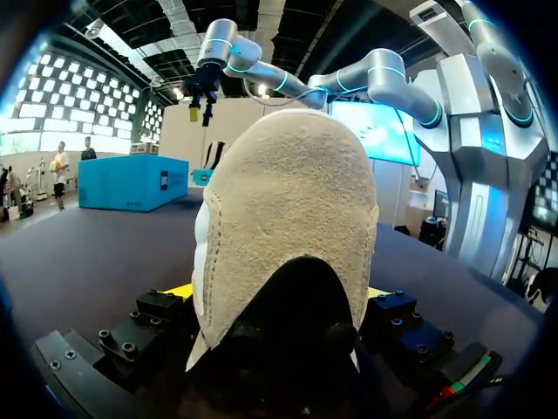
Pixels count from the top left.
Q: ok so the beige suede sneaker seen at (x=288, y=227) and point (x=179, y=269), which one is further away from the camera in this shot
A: point (x=179, y=269)
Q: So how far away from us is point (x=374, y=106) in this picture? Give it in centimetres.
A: approx. 153.1 cm
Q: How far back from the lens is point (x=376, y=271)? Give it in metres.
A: approx. 0.206 m
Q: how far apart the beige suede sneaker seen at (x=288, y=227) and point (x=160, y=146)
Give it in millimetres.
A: approx. 2924 mm
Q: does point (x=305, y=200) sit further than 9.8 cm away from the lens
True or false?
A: false
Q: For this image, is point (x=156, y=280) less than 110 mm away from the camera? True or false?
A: false
